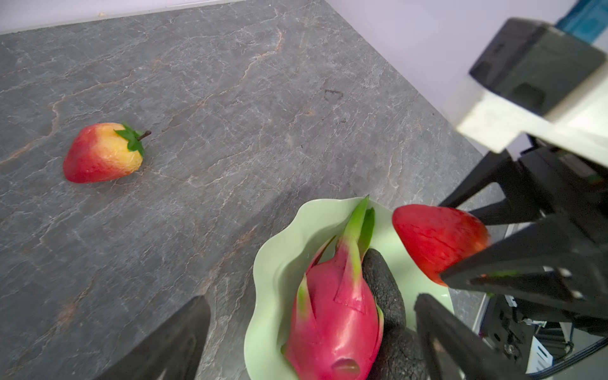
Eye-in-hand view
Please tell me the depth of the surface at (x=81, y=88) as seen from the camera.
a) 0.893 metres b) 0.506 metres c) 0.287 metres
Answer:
c
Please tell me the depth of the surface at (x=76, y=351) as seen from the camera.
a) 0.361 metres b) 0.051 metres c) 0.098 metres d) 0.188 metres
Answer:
d
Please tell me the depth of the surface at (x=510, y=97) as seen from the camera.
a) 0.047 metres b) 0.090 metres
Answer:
b
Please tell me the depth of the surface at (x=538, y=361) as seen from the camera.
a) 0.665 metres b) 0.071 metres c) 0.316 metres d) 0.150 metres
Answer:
c
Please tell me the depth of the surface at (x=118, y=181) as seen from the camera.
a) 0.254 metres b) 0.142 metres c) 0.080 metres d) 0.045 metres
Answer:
a
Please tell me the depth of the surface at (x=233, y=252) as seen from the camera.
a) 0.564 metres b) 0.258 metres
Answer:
b
